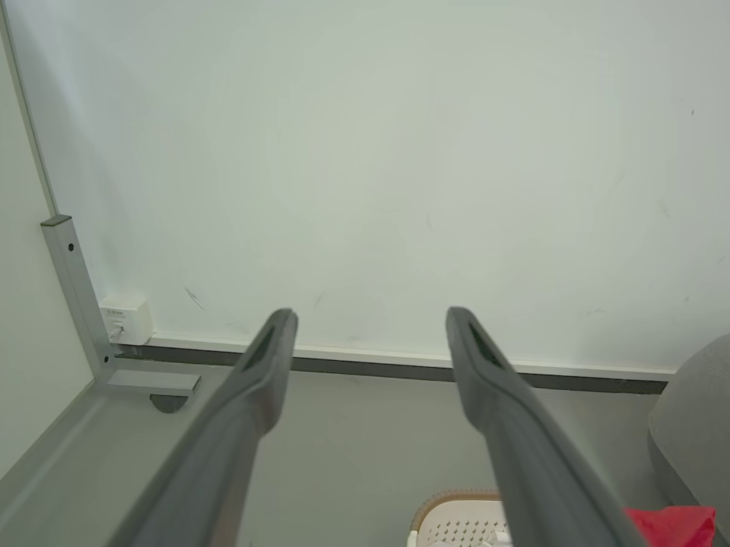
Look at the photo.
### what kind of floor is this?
plain smooth grey floor

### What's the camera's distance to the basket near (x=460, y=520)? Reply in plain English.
Depth: 460 millimetres.

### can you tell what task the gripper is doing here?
not clear, gripper is open and holding nothing

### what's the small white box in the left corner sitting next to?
the metal post, against the wall

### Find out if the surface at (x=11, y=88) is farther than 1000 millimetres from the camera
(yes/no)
no

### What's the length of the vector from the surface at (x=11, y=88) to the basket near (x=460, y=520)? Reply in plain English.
The distance is about 828 millimetres.

